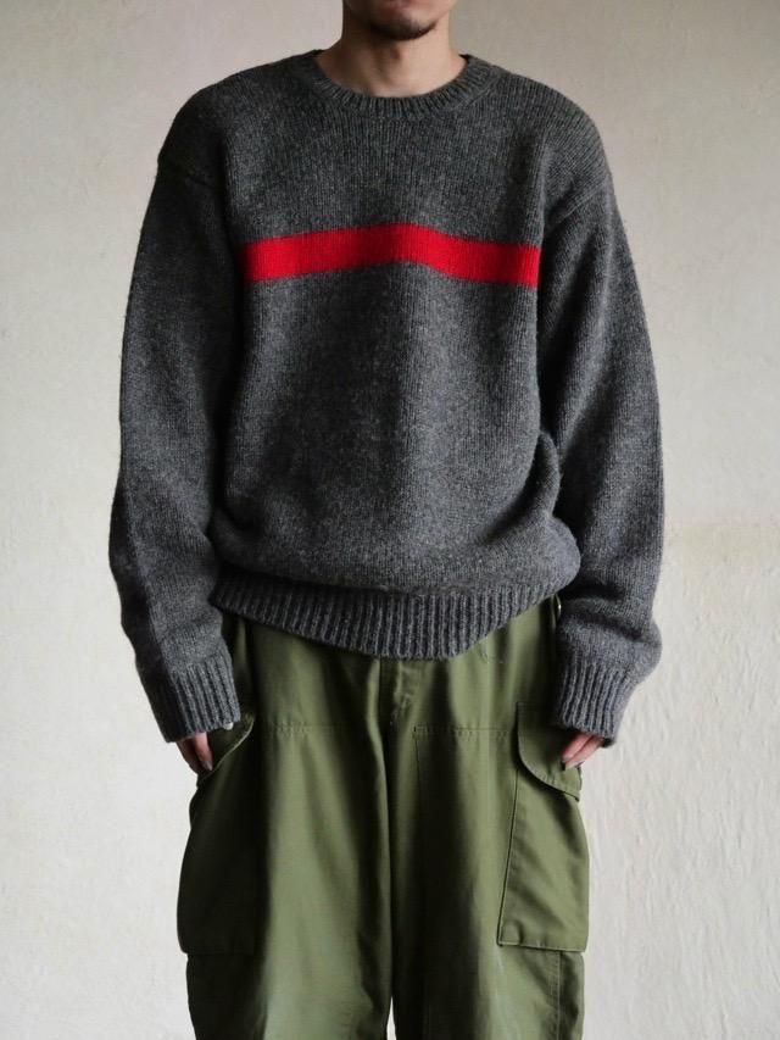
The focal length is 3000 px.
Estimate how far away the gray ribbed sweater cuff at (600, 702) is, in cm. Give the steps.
Opposite edges: (554, 657), (639, 684)
Physical span ≈ 10.1 cm
Apparent span = sqrt((639 - 554)^2 + (684 - 657)^2) = 89 px
Distance = focal length * physical span / apparent span = 3000 * 10.1 / 89 = 340.4 cm
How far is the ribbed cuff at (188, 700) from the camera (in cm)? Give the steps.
Opposite edges: (149, 701), (236, 688)
Physical span ≈ 9.5 cm
Apparent span = sqrt((236 - 149)^2 + (701 - 688)^2) = 88 px
Distance = focal length * physical span / apparent span = 3000 * 9.5 / 88 = 323.9 cm
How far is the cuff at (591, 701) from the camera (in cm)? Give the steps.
Opposite edges: (625, 659), (604, 747)
Physical span ≈ 10.1 cm
Apparent span = sqrt((625 - 604)^2 + (747 - 659)^2) = 90 px
Distance = focal length * physical span / apparent span = 3000 * 10.1 / 90 = 336.7 cm
